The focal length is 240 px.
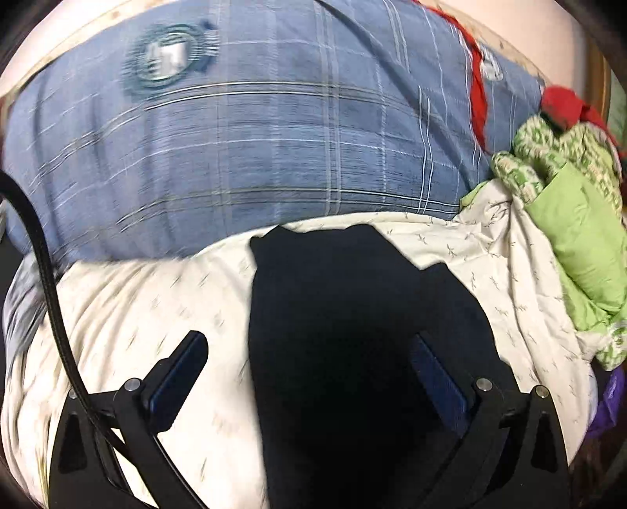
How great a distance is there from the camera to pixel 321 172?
0.319 meters

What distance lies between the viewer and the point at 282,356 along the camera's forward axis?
183mm

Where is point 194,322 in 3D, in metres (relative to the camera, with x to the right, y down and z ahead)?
(-0.133, 0.070, 0.256)

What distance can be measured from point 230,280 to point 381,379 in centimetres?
22.1

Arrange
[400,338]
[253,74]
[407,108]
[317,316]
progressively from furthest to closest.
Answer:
1. [407,108]
2. [253,74]
3. [317,316]
4. [400,338]

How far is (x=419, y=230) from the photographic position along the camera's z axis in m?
0.340

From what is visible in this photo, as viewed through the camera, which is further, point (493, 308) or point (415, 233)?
point (415, 233)

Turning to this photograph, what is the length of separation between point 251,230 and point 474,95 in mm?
471

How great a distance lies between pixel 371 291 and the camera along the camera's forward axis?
0.202 m

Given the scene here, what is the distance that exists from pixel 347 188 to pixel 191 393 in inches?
12.69

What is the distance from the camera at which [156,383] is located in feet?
0.213

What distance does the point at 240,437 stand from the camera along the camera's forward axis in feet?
0.555

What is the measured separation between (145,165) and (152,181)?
0.028 metres

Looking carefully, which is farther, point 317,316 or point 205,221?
point 205,221

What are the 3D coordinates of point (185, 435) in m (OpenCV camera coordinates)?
(-0.116, 0.162, 0.163)

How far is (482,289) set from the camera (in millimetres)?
282

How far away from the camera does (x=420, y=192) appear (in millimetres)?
347
